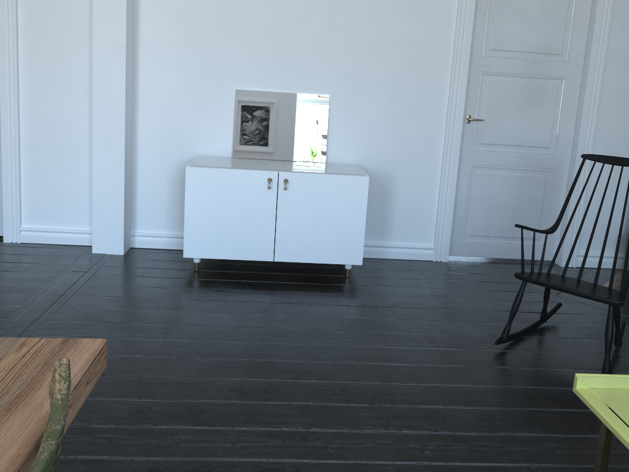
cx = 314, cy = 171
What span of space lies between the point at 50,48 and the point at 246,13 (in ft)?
4.68

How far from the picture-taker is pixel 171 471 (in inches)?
70.6

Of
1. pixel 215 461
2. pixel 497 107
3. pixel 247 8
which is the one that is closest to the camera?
pixel 215 461

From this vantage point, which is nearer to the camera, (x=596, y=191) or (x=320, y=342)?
(x=320, y=342)

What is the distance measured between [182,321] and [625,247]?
3.38 m

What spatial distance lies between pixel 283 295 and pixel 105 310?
1032 millimetres

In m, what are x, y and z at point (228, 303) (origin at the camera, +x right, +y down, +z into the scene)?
(-0.51, 0.78, 3.18)

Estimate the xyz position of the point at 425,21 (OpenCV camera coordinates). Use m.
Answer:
(0.82, -1.11, 4.00)

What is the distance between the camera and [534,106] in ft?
13.8

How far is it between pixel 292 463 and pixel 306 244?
6.01 ft

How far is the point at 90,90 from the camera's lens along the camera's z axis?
3.93 metres

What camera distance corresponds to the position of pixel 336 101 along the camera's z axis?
13.3 feet

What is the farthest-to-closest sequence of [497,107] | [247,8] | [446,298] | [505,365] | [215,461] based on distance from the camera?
[497,107] → [247,8] → [446,298] → [505,365] → [215,461]

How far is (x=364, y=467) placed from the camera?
1.87 m

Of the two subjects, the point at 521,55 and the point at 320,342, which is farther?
the point at 521,55

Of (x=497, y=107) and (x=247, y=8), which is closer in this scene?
(x=247, y=8)

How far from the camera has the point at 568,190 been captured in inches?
169

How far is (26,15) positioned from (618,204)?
15.4 feet

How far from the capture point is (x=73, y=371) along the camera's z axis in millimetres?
1036

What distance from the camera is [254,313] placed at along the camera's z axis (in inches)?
121

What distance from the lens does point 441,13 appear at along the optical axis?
13.1ft

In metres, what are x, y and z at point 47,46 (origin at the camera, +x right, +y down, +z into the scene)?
(-1.91, -0.89, 3.87)

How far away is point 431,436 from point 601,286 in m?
1.43
